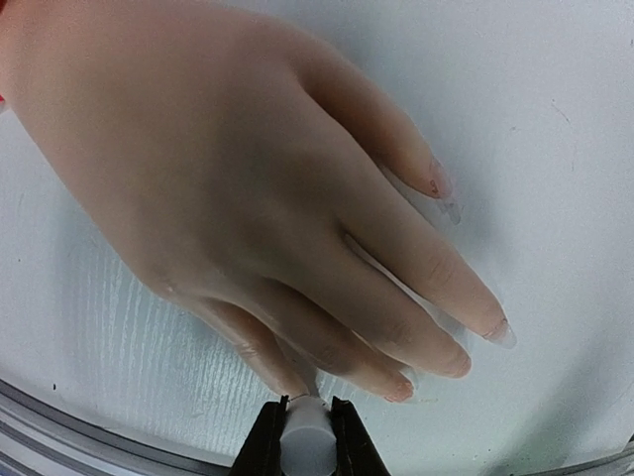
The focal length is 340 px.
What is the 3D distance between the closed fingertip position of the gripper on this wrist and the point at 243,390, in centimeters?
4.1

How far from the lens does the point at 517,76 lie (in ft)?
0.36

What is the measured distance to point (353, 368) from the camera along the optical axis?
10.4cm

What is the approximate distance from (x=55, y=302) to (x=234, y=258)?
0.09 m

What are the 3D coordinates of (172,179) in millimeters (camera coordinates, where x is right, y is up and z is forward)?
(-32, 14, 75)

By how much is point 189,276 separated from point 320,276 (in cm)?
3.3

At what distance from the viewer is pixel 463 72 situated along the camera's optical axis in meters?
0.11

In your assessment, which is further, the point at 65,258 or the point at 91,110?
the point at 65,258

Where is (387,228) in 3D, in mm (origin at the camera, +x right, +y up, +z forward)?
(20, 3, 86)

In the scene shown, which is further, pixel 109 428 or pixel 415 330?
pixel 109 428

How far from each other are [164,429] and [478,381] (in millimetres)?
140

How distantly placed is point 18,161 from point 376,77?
0.466 feet

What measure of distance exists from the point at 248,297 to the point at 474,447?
0.480 feet

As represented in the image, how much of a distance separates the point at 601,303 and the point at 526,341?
2.25 inches

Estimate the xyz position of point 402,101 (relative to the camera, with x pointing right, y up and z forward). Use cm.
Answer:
(3.2, 4.8, 11.0)

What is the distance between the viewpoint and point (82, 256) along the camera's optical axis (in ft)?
0.36

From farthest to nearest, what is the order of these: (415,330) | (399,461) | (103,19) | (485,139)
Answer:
(399,461)
(485,139)
(415,330)
(103,19)

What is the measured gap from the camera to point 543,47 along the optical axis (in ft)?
0.36

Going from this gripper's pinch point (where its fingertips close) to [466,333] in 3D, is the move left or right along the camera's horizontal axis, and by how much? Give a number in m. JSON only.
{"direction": "right", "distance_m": 0.062}

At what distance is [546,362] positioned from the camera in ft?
0.44

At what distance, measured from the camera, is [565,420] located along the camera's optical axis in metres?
0.15

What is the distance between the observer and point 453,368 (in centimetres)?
10.6

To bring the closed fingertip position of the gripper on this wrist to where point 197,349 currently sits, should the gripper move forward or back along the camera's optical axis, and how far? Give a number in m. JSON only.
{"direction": "forward", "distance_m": 0.024}

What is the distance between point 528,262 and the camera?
0.12 metres

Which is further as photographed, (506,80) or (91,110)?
(506,80)

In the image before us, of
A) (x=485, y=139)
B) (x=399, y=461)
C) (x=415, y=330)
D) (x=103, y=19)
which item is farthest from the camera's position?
(x=399, y=461)

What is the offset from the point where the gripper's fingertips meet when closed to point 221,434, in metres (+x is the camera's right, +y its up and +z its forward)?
(-0.040, -0.032, 0.032)
